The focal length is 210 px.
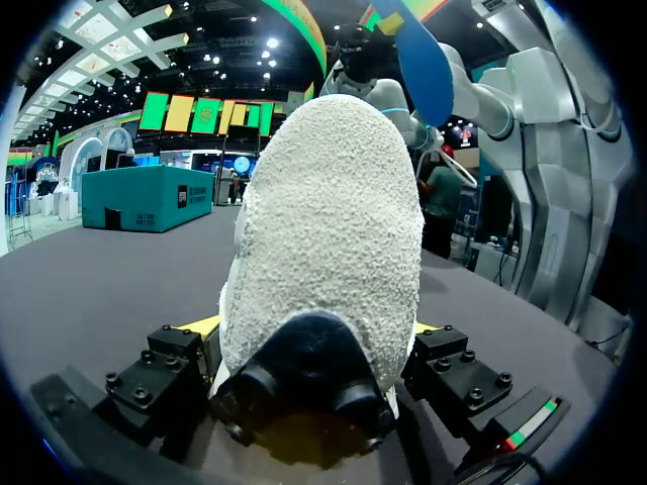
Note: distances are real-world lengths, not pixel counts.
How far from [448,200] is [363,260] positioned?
8.331ft

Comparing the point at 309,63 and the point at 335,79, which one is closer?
the point at 335,79

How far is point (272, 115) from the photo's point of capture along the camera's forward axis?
497.1 centimetres

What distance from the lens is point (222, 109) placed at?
4.39 metres

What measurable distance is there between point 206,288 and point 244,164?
4.64 m

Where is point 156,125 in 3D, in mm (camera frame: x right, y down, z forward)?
(-4043, -2931, 3665)

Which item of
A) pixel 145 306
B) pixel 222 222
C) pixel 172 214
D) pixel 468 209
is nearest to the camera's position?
pixel 145 306

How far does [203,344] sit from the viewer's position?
2.78 inches

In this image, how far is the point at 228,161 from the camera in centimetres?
430.4

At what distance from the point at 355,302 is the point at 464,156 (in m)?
4.77

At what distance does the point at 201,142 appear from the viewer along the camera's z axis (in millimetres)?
4506

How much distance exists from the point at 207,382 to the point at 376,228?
0.09 m

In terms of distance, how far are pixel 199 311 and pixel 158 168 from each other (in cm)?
34.3

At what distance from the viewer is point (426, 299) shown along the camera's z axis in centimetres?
21.9

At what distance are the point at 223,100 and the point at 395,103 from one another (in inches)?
226.80

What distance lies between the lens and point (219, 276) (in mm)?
222

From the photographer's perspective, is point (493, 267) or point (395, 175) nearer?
point (395, 175)

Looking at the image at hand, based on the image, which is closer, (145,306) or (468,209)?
(145,306)

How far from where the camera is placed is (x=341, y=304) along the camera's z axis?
0.05 meters

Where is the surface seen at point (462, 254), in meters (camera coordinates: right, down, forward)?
(1.676, 0.141, 2.043)

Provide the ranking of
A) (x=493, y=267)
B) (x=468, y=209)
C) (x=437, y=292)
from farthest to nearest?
(x=468, y=209)
(x=493, y=267)
(x=437, y=292)

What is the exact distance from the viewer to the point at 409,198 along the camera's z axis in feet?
0.20

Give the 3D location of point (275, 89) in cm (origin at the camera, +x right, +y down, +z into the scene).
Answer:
(-110.9, -414.1, 467.2)
